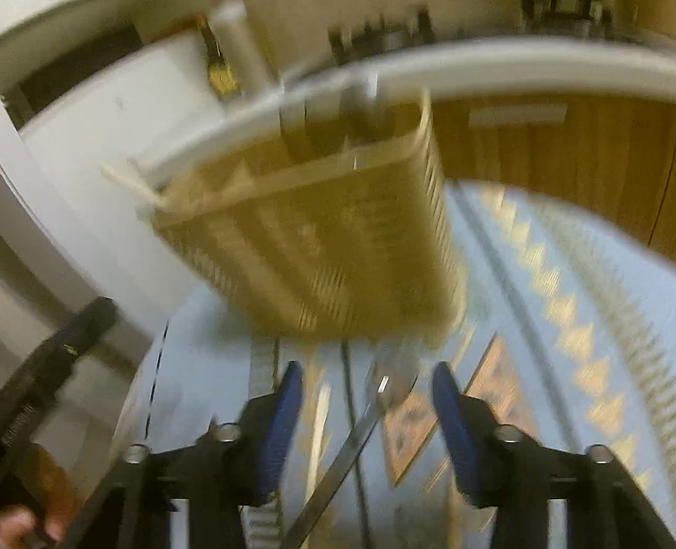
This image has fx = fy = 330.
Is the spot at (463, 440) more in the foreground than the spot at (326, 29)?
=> Yes
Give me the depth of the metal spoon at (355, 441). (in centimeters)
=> Approx. 19.4 centimetres
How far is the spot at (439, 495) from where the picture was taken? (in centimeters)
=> Approx. 15.1 centimetres
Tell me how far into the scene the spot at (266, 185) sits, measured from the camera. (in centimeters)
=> Approx. 14.2 centimetres
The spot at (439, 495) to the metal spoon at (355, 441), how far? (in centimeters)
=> Approx. 6.7 centimetres
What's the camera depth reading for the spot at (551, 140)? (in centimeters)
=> Approx. 36.9 centimetres
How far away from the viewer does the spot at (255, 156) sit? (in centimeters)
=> Approx. 21.5 centimetres
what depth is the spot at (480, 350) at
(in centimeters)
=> Approx. 19.9 centimetres
